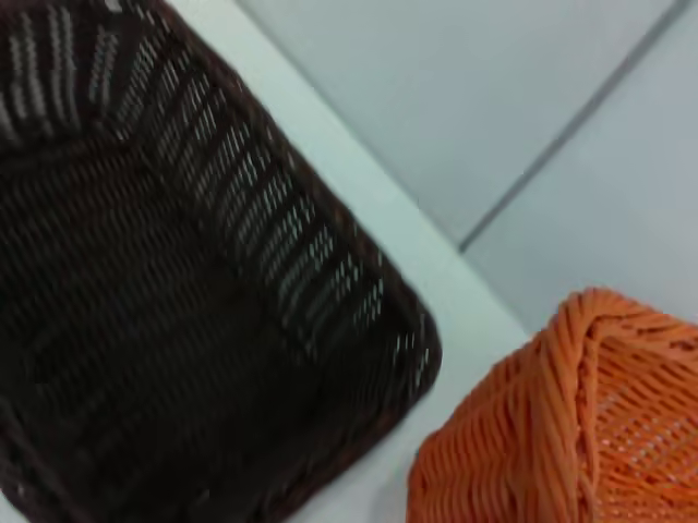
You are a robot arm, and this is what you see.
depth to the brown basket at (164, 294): 0.39 m
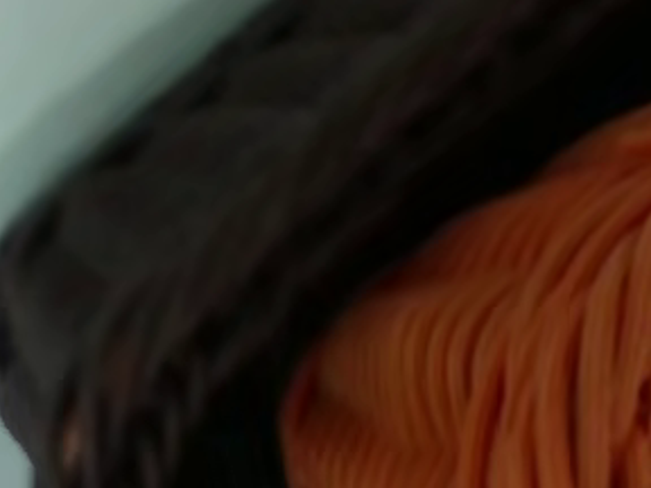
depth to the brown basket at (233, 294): 0.17 m
